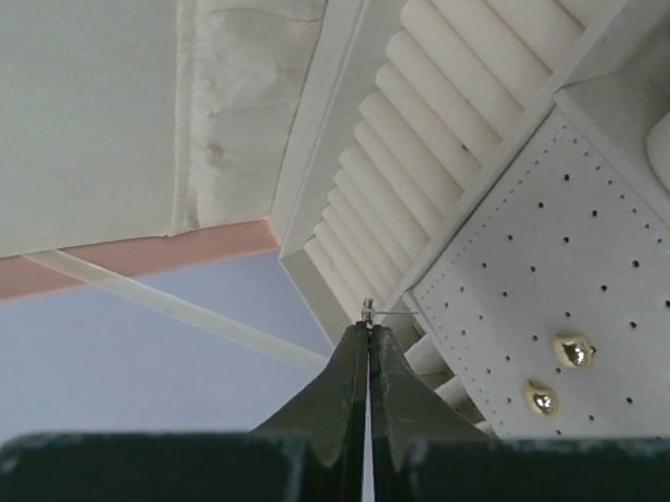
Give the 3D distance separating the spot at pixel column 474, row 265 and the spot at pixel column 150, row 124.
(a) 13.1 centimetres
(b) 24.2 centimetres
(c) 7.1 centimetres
a
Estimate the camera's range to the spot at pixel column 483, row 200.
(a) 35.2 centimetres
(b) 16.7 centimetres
b
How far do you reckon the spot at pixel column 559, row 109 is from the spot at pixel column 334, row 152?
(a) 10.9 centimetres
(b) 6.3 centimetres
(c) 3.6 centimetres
a
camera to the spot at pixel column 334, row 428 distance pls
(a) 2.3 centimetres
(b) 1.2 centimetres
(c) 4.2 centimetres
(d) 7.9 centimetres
d
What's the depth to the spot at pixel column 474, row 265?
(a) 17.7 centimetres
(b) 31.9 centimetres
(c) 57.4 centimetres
a
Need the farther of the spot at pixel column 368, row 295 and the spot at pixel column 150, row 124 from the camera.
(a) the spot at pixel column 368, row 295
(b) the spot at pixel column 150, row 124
a
